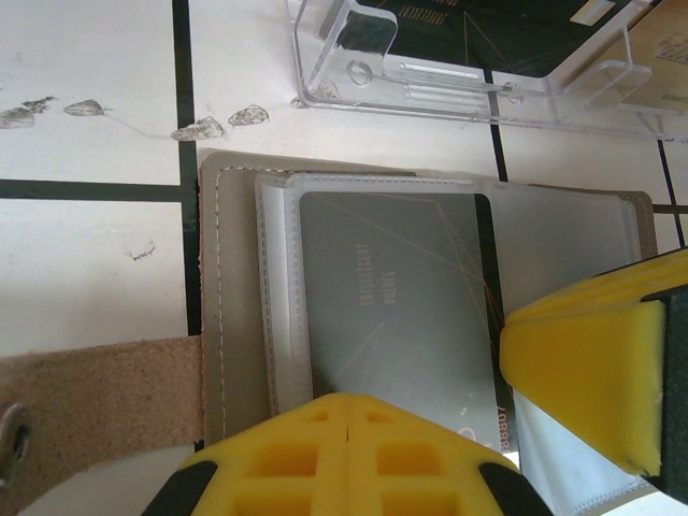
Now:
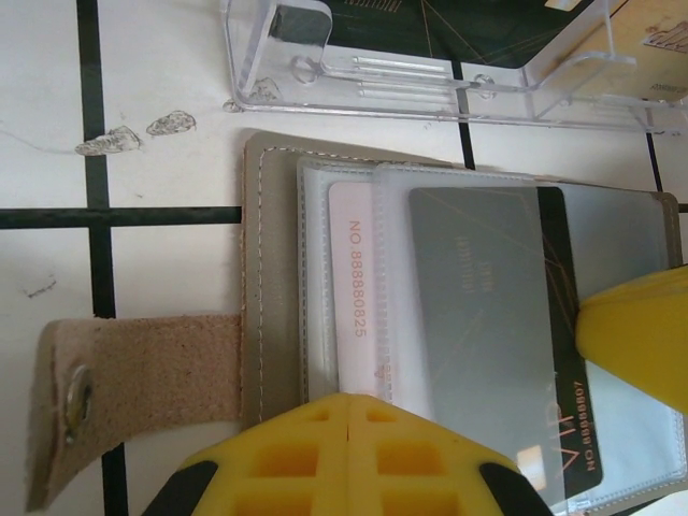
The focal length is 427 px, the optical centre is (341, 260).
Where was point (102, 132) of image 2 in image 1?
[192, 121]
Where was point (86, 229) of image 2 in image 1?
[179, 203]
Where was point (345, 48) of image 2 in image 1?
[393, 56]
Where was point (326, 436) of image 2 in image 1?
on the gripper
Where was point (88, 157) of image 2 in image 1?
[181, 142]
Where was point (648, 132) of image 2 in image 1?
[659, 139]
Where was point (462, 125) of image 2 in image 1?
[493, 126]
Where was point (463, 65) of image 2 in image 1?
[494, 73]
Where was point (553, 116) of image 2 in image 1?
[573, 121]
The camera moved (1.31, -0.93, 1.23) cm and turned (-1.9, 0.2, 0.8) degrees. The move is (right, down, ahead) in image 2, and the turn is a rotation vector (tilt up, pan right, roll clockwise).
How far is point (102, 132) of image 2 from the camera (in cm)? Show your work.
In image 1: (192, 121)
Lens distortion: small
Corrected for the turn = (192, 121) rotated by (1.9, -0.2, -0.8) degrees = (187, 107)
Disparity in x = 187 − 102 = 85 px
Pixels from centre = 187 − 341 = -154 px
Depth = (focal length × move right − pixels from centre × move ahead) / disparity = (427 × 1.31 − (-154) × 1.23) / 85 = (559.37 − (-189.42)) / 85 = 748.79 / 85 = 8.8 cm
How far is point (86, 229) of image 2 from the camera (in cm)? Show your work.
In image 1: (179, 203)
Lens distortion: small
Corrected for the turn = (179, 203) rotated by (1.9, -0.2, -0.8) degrees = (176, 191)
Disparity in x = 176 − 86 = 90 px
Pixels from centre = 176 − 341 = -165 px
Depth = (focal length × move right − pixels from centre × move ahead) / disparity = (427 × 1.31 − (-165) × 1.23) / 90 = (559.37 − (-202.95)) / 90 = 762.32 / 90 = 8.5 cm
